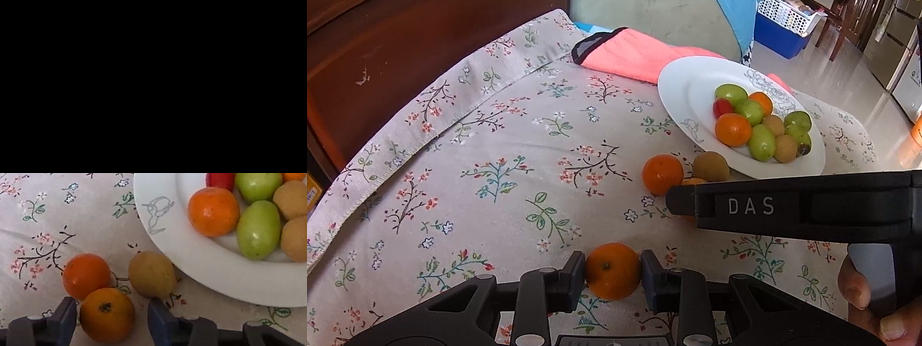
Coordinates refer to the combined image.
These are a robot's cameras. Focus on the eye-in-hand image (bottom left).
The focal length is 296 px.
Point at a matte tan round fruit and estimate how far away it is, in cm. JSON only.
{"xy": [152, 274], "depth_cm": 16.0}
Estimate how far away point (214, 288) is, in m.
0.152
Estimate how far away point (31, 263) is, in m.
0.218
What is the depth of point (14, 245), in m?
0.235
